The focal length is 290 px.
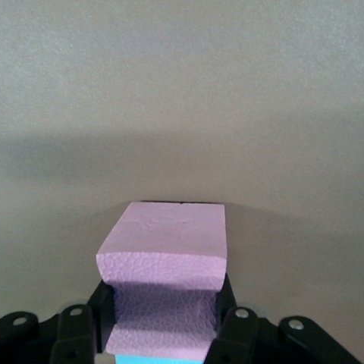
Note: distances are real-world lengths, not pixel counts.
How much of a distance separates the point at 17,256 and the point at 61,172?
0.078 m

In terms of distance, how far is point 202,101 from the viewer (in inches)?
6.74

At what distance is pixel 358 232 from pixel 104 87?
0.591 ft

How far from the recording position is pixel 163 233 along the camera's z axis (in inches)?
5.82

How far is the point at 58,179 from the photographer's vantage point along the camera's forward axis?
195 millimetres

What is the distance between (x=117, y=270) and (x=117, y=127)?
8.8 centimetres

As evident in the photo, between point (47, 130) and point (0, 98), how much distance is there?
35 mm

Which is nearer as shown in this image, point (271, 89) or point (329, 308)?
point (271, 89)

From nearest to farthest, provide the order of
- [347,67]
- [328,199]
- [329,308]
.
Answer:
1. [347,67]
2. [328,199]
3. [329,308]

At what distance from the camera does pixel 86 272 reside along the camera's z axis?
215 millimetres

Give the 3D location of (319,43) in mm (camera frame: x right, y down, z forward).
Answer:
(74, -74, 156)

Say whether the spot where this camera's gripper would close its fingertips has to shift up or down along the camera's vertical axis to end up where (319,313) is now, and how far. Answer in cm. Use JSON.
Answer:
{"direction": "down", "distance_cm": 2.8}

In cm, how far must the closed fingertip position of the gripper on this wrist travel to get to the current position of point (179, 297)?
3.0

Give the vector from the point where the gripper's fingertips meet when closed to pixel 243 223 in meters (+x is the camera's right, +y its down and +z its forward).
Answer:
(0.048, -0.037, 0.026)

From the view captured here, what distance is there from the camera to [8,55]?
0.576 feet

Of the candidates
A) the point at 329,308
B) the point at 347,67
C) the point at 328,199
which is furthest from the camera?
the point at 329,308

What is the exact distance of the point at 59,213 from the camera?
0.203 metres

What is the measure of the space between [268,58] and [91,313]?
153mm

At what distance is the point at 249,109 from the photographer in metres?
0.170

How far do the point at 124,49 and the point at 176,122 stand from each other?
0.164 ft

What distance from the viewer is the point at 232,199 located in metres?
0.186

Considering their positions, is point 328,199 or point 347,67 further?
point 328,199

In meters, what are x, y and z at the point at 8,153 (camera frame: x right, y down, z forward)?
(-0.115, -0.019, 0.194)

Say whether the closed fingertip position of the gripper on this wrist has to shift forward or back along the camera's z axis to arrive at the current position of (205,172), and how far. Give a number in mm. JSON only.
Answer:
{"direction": "forward", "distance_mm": 19}

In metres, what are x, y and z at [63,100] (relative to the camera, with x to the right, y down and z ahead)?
(-0.072, -0.050, 0.180)

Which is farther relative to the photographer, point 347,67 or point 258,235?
point 258,235

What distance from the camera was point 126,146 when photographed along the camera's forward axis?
18.4 centimetres
